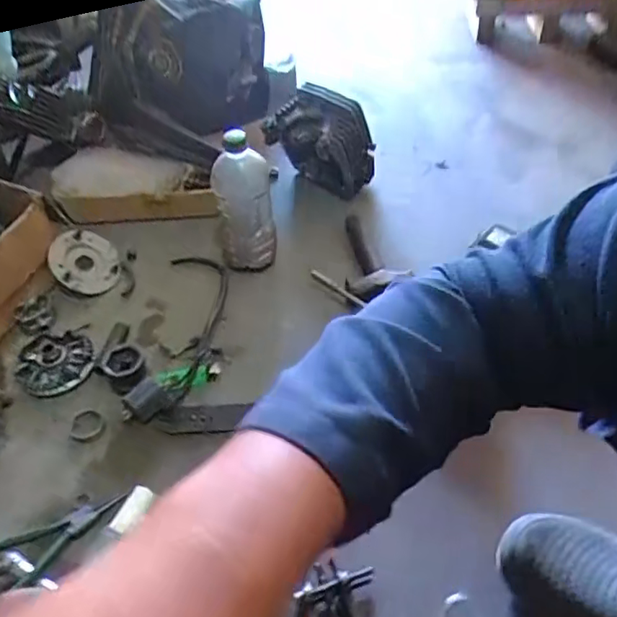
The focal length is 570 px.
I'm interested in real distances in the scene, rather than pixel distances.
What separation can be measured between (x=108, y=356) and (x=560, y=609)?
0.58m

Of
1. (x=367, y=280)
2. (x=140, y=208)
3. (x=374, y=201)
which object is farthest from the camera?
(x=374, y=201)

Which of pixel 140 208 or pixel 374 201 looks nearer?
pixel 140 208

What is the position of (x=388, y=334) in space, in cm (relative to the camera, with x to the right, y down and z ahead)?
(3.9, 1.3, 28.1)

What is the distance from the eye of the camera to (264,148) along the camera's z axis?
104.2 cm

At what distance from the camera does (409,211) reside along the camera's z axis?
1.07 metres

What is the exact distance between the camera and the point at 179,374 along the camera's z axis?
2.438 feet

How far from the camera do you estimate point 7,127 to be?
1029 mm

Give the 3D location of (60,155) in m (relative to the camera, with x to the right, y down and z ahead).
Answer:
(-0.484, -0.298, 1.115)

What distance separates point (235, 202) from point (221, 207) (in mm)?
24

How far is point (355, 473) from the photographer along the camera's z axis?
22.9 cm

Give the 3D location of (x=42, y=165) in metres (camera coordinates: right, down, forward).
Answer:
(-0.518, -0.279, 1.117)

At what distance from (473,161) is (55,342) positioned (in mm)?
757

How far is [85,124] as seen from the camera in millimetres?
1068

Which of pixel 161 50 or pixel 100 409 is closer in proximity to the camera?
pixel 100 409

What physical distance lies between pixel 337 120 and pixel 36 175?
1.908ft

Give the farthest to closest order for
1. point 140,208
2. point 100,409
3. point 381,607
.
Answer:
point 140,208
point 100,409
point 381,607

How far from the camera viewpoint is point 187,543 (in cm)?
18.4

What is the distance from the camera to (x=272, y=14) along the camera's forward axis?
109.8 cm

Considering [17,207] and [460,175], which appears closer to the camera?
[17,207]

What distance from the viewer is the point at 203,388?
2.437 ft

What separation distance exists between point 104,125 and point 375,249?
566 mm

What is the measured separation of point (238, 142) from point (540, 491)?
0.57 m
